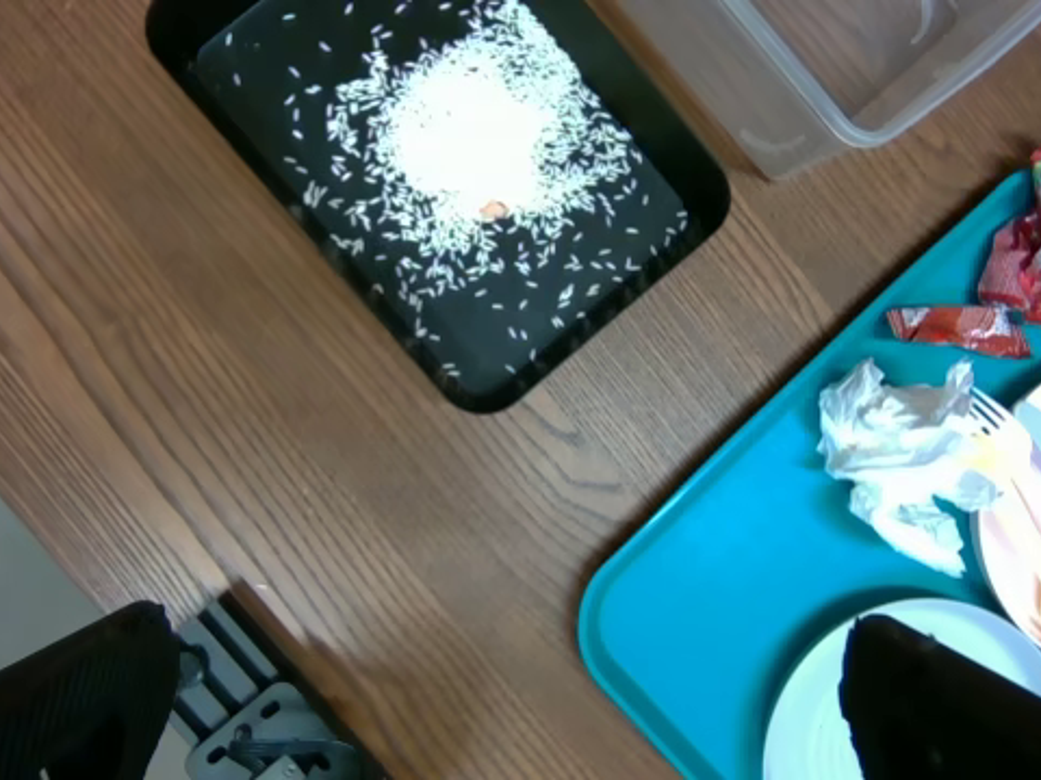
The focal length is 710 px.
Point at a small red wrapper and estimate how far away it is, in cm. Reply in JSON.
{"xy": [974, 328], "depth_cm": 39.2}
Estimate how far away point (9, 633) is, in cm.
112.9
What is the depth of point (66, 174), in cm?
37.8
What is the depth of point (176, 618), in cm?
38.1
